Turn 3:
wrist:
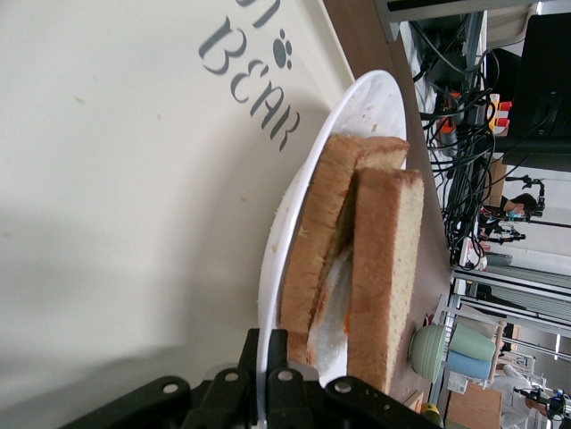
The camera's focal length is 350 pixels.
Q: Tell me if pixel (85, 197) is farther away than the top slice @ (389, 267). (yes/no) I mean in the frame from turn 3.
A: no
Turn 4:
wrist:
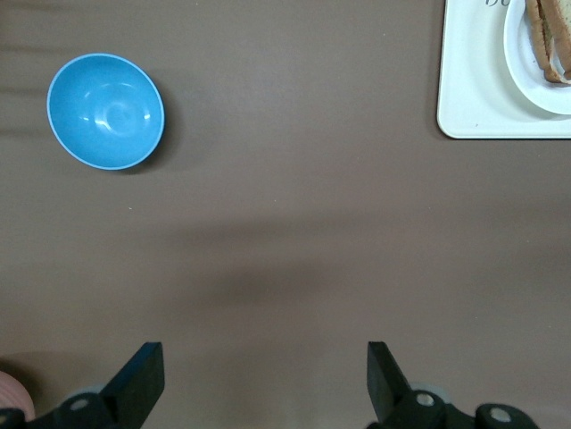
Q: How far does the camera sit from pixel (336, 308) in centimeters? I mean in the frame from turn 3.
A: 17.7 cm
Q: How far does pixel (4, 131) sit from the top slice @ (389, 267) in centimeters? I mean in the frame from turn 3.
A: 14.4 cm
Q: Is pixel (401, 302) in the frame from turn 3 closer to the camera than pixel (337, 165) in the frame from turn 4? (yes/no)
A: yes
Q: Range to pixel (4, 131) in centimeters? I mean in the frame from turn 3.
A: 9.1 cm
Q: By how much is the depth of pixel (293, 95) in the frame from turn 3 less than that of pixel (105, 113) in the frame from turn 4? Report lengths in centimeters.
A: 23.8 cm
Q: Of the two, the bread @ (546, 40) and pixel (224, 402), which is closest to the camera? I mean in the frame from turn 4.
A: the bread @ (546, 40)
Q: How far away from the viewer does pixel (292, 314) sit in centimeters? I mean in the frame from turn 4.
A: 54.1 cm
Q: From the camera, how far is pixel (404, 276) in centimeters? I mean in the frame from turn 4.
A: 54.4 cm
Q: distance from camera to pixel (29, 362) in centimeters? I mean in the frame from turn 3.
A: 10.4 cm
